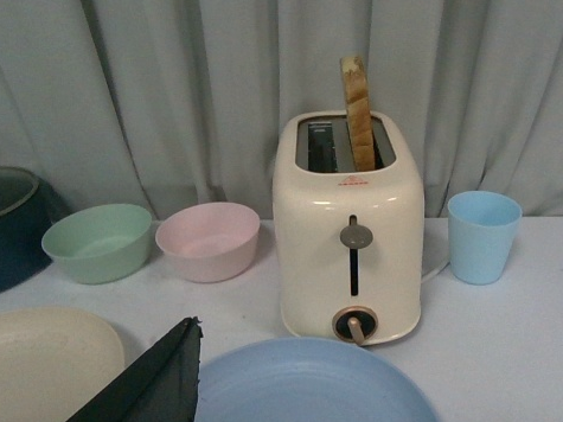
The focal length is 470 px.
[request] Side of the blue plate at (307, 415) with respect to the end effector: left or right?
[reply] Confirmed: left.
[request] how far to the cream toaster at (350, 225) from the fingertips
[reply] Roughly 25.6 cm.
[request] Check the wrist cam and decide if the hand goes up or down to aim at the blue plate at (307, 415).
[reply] Shift down.
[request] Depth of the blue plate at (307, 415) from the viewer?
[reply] It's 37.0 cm away.
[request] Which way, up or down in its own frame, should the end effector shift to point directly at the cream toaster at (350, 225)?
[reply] Go down.
